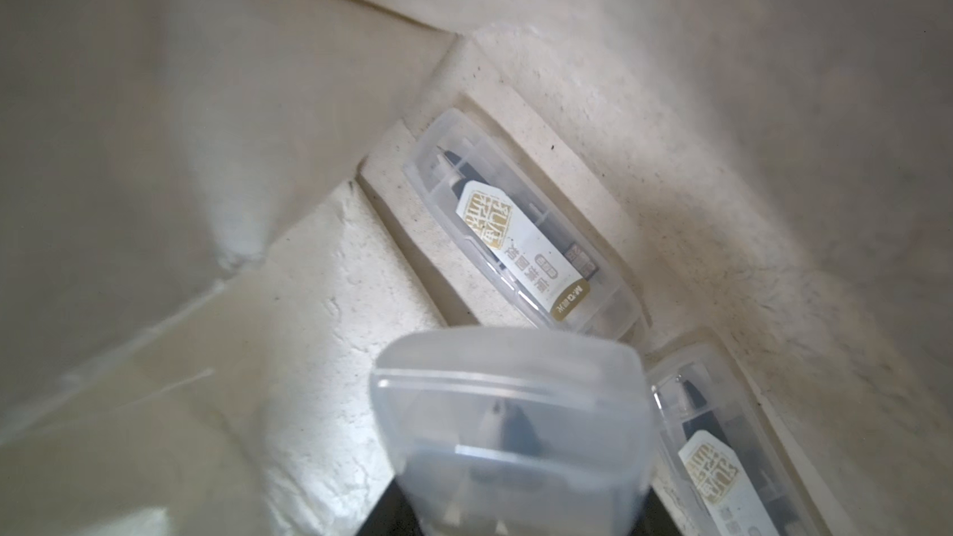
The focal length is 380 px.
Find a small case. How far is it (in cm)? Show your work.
Location: (540, 262)
Opposite edges: (488, 278), (559, 212)
Span in the image = sqrt((559 - 488)**2 + (278 - 212)**2) = 97 px
True span ~ 4.2 cm
Depth = focal length * true span / span in the image = 380 * 4.2 / 97 = 16.5 cm
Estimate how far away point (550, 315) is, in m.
0.17
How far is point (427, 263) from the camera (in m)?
0.18
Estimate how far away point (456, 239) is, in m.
0.18
